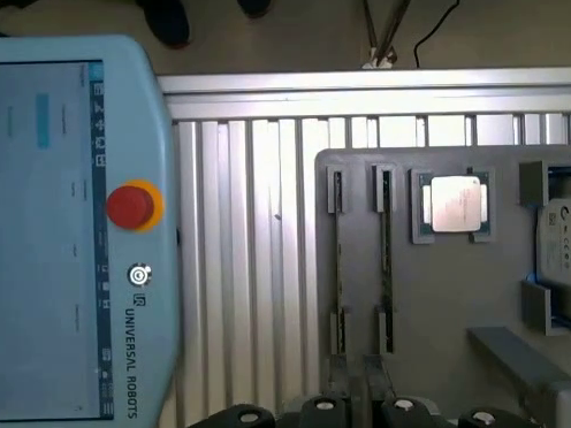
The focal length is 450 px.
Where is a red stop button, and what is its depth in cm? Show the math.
Position in the image: (130, 206)
Endpoints: (106, 207), (153, 207)
Size in the image = 153 - 106 = 47 px
Actual size: about 3.0 cm
Distance = focal length * actual size / size in the image = 450 * 3.0 / 47 = 28.7 cm
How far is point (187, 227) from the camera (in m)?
0.365
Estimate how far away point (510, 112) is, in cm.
36.7
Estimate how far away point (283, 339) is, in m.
0.367
